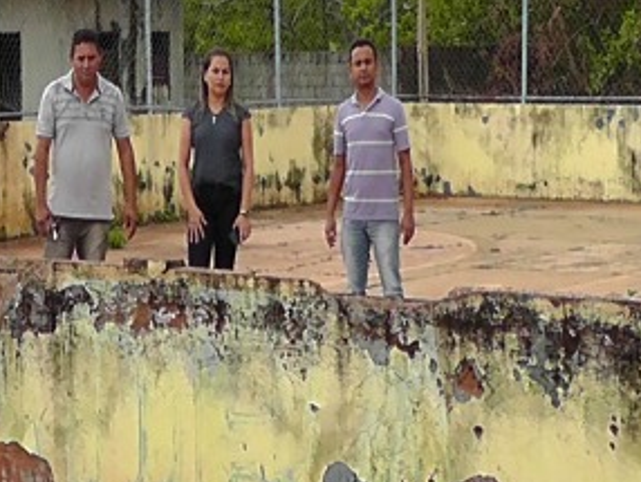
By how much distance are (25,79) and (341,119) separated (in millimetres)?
12507

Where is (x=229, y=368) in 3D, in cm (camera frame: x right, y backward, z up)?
(-27, -554, -37)

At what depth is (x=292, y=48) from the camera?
25204 mm

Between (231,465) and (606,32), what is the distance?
1591 centimetres

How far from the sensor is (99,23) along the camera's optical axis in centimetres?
2157

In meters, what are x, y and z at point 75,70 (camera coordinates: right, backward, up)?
(-1.10, -8.39, 0.76)

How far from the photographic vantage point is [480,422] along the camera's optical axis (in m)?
5.12

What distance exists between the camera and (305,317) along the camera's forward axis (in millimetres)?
5386

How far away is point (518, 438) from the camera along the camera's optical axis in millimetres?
5061

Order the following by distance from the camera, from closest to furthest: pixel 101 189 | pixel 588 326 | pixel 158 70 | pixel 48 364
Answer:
pixel 588 326, pixel 48 364, pixel 101 189, pixel 158 70

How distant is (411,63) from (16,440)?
16169 mm

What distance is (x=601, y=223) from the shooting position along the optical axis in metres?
17.7

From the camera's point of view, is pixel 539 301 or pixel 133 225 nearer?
pixel 539 301

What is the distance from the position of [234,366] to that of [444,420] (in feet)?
2.26

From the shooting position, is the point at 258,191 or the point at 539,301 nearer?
the point at 539,301

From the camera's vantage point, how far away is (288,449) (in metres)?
5.44

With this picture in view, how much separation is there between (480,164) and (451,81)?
1.29 m

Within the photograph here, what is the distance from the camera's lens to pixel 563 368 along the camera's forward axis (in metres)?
4.98

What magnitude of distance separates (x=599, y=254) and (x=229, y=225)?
6.82 metres

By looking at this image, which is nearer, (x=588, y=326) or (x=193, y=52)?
(x=588, y=326)

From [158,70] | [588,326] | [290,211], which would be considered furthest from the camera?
[158,70]

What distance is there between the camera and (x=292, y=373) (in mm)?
5423

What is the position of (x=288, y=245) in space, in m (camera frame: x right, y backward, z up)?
(-0.27, -15.57, -0.04)
